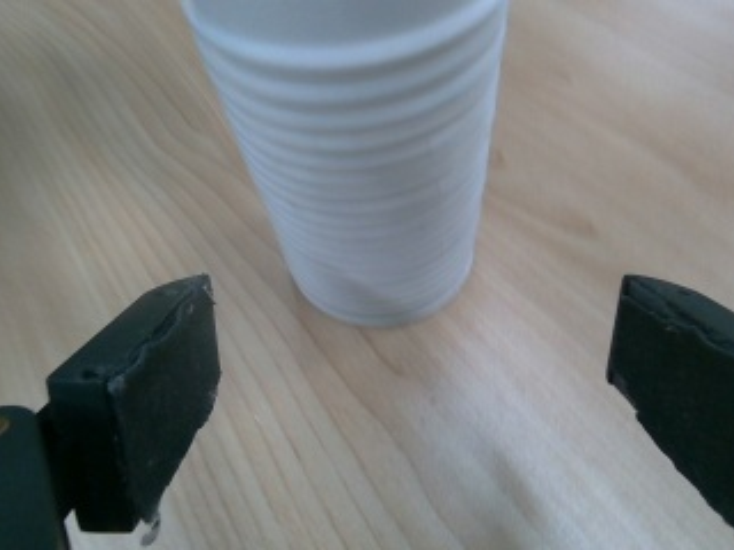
Camera-to-point at <602, 335> range?
17.1 centimetres
Camera-to-point at <271, 294> range?
19.3 centimetres
Camera-to-point at <498, 413> range?
16.0 centimetres
Camera-to-point at <76, 308> range?
19.9 centimetres
